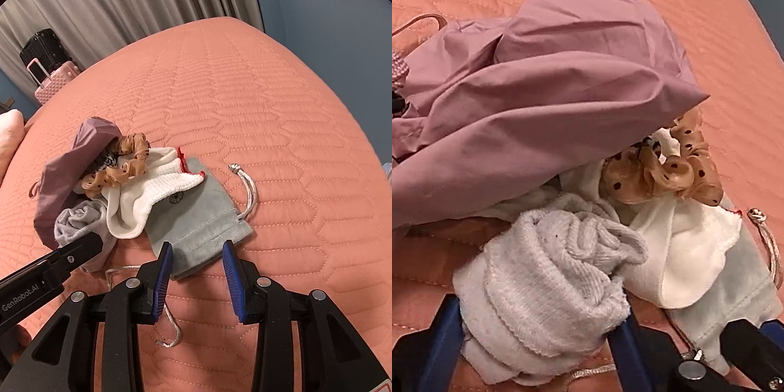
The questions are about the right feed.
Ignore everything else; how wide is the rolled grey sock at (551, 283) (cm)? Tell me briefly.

The rolled grey sock at (551, 283) is roughly 4.4 centimeters across.

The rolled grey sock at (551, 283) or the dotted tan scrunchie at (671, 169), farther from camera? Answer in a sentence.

Given the rolled grey sock at (551, 283) and the dotted tan scrunchie at (671, 169), the farther one from the lens is the dotted tan scrunchie.

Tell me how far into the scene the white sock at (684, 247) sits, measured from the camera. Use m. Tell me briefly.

The white sock at (684, 247) sits 0.135 meters from the camera.

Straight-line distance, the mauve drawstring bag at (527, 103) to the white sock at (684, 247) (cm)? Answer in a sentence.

Taking depth into account, the mauve drawstring bag at (527, 103) and the white sock at (684, 247) are 8.5 centimeters apart.

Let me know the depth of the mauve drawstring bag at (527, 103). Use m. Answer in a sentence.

The mauve drawstring bag at (527, 103) sits 0.089 meters from the camera.

